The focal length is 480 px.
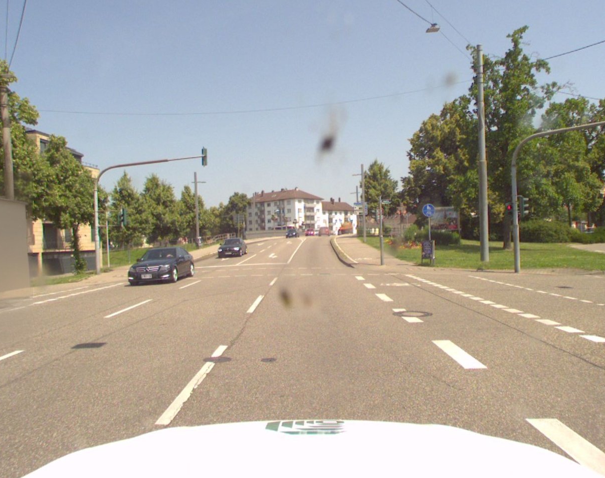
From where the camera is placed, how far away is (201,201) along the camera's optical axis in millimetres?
55313

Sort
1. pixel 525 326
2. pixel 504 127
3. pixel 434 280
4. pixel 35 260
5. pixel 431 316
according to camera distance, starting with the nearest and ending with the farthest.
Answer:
pixel 525 326, pixel 431 316, pixel 434 280, pixel 504 127, pixel 35 260

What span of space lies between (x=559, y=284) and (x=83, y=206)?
28805 mm

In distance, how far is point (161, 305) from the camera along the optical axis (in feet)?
39.6

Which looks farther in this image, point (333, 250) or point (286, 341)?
point (333, 250)

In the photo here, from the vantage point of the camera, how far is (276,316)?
9.93 meters

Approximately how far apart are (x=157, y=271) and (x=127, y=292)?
91.8 inches

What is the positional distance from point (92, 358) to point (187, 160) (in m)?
19.3

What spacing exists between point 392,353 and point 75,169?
3185 centimetres

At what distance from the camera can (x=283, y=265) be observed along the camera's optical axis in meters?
27.2

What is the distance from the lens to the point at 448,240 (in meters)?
43.0

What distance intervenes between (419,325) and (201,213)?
156ft

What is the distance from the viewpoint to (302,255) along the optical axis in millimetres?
36722

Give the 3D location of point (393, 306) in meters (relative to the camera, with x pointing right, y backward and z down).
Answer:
(2.04, -10.95, 1.50)

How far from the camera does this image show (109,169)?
25.1 metres

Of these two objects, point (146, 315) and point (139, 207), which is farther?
point (139, 207)

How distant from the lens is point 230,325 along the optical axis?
8.94 m

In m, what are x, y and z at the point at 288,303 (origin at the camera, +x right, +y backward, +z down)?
(-0.36, -11.74, 1.54)

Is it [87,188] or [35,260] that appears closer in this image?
[87,188]

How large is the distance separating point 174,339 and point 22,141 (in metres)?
24.6

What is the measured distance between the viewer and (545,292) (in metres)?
13.2

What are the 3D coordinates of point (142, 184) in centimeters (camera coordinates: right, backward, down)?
(-1559, -4684, -518)

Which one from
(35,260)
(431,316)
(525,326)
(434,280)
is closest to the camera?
(525,326)
